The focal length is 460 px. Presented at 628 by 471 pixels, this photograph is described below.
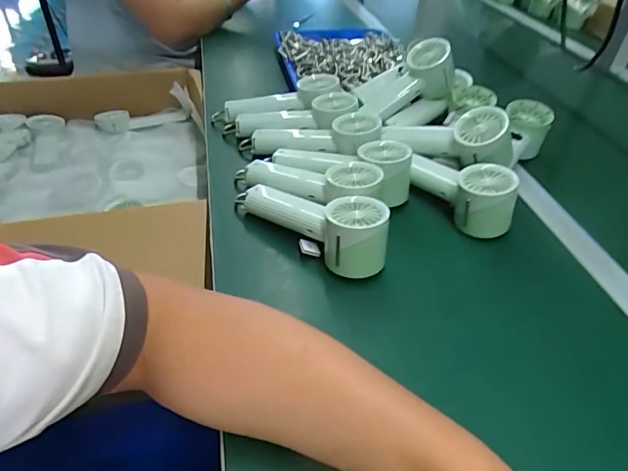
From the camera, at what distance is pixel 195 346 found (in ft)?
0.963

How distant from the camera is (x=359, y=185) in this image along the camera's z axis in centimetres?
48.4

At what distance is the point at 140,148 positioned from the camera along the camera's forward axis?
35.23 inches

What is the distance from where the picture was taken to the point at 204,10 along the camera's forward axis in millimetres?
975

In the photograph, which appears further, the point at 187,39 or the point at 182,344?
the point at 187,39

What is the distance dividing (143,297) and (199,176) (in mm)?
495

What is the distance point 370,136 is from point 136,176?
482 millimetres

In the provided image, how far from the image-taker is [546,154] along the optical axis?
115.2 cm

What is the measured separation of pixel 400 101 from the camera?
26.71 inches

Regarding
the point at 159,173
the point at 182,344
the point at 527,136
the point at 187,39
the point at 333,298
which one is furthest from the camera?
the point at 187,39

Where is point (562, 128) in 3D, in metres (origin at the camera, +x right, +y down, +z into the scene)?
(0.600, -0.258, 1.100)

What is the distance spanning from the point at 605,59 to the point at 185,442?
1.148 meters

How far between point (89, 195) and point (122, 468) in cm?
51.8

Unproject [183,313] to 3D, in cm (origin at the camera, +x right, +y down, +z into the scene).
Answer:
(-9.2, 5.5, 32.1)

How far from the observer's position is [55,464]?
0.811m

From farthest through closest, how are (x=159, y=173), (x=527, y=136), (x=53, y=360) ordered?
(x=159, y=173) → (x=527, y=136) → (x=53, y=360)

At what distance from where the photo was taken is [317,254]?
0.486m

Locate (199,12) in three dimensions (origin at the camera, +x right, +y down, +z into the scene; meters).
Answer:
(-0.246, -0.478, 0.978)

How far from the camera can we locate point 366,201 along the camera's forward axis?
467 mm

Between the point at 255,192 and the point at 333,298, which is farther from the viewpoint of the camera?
the point at 255,192

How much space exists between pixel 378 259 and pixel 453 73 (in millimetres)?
389

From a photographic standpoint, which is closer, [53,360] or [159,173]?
[53,360]

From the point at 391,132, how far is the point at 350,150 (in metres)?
0.093
